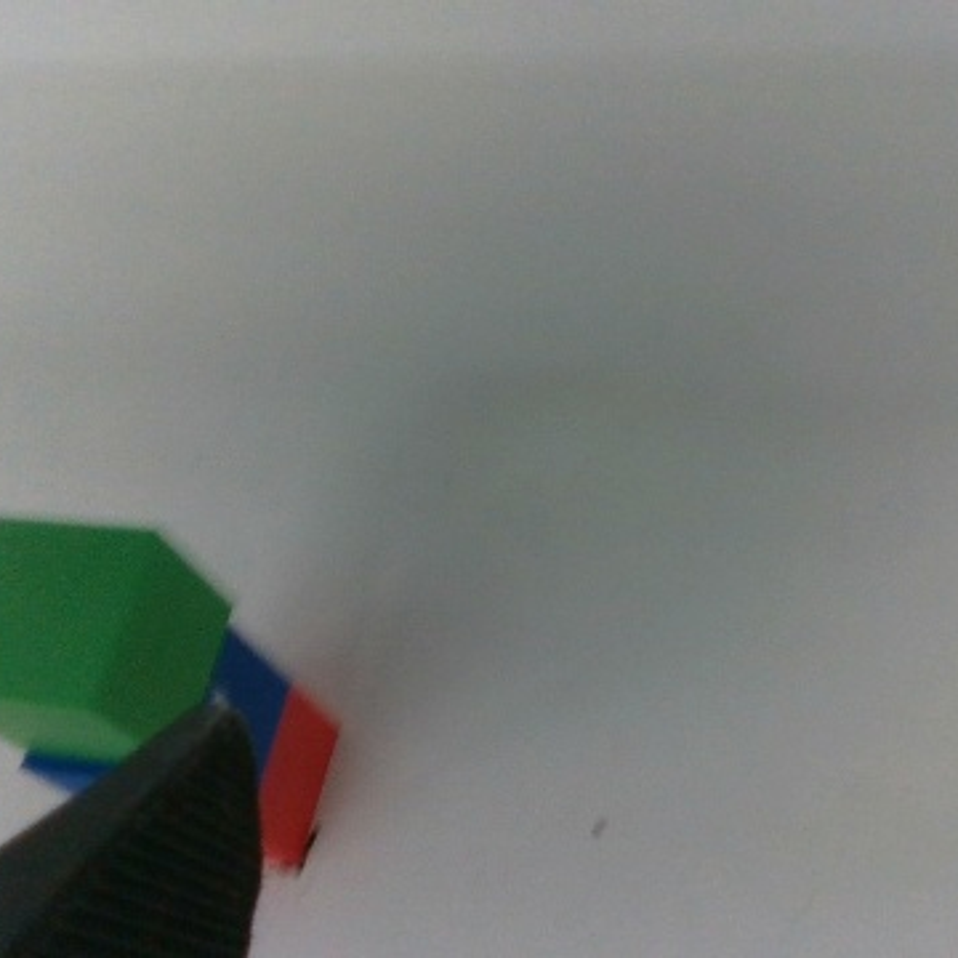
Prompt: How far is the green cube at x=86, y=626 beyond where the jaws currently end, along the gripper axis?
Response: 0.164 meters.

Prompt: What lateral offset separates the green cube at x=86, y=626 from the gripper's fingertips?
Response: Left by 0.123 meters.

